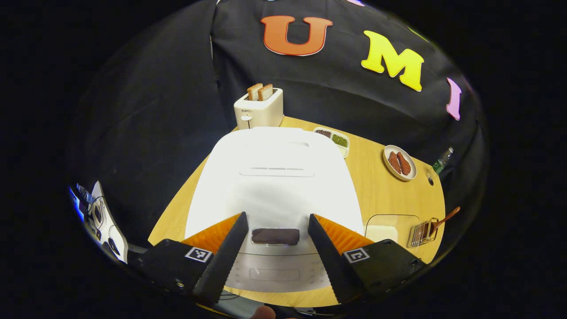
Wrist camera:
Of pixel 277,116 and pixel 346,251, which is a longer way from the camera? pixel 277,116
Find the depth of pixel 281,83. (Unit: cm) 53.9
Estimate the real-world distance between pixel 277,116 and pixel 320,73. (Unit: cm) 29.4
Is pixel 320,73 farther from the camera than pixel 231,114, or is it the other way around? pixel 231,114
